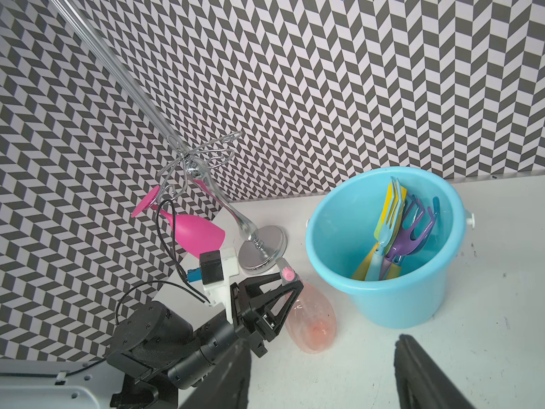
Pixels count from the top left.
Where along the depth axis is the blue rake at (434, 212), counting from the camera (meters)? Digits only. 0.310
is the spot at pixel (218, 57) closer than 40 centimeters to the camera no
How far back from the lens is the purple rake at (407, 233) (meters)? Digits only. 0.335
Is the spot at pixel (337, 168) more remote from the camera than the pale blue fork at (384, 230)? yes
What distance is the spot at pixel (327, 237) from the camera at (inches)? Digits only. 15.3
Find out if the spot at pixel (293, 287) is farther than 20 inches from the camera no
